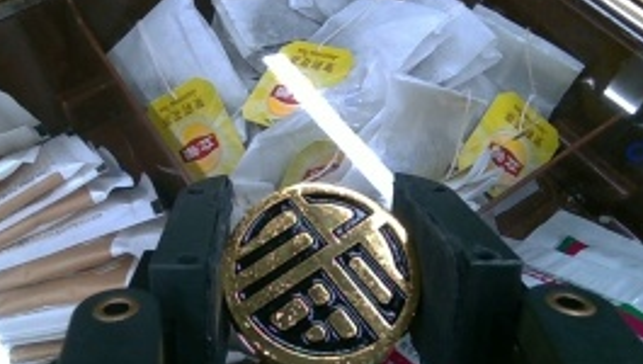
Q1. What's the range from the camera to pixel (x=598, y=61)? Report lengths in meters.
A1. That's 0.166 meters.

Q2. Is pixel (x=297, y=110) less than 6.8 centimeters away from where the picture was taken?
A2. no

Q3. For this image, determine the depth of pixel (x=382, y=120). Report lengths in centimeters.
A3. Approximately 14.8 centimeters.

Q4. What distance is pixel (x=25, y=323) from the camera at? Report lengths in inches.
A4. Roughly 4.5 inches.

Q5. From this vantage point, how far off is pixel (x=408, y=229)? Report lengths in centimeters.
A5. It's roughly 9.2 centimeters from the lens.

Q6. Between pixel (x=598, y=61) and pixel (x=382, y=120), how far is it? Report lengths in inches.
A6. Straight line: 2.8 inches.

